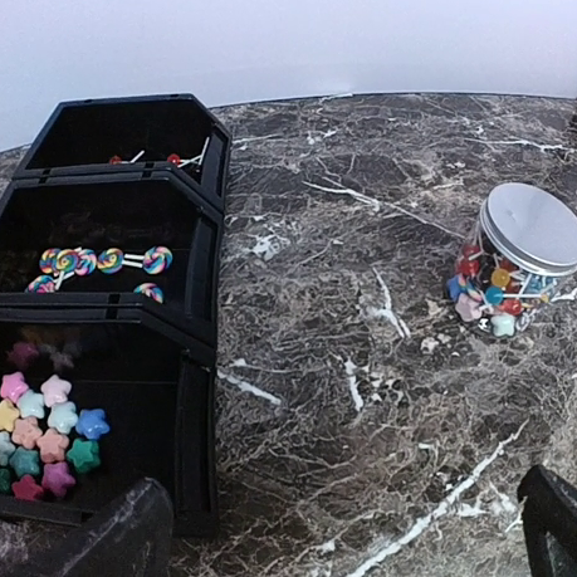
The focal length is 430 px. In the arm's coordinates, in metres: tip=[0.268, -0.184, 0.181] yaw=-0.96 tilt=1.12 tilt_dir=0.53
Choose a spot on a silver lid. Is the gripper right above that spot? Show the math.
Silver lid: at (528, 224)
Going straight down, the gripper lands at: (299, 550)
Offset right in the image ≈ 0.144 m
Offset up in the image ≈ 0.191 m
Image right, in the arm's axes = (cos(yaw), sin(yaw)) = (cos(-0.96), sin(-0.96)) = (0.574, -0.819)
Image up, in the arm's axes = (-sin(yaw), cos(yaw)) = (0.819, 0.574)
Move = offset right · image right + offset up · image up = 0.144 · (0.574, -0.819) + 0.191 · (0.819, 0.574) = (0.239, -0.008) m
Goal = tip + move = (0.268, -0.184) + (0.239, -0.008) = (0.507, -0.192) m
Length of the move = √(0.239² + (-0.008)²) = 0.239 m
Lined up (within 0.02 m)? 0.239 ≥ 0.02, so no
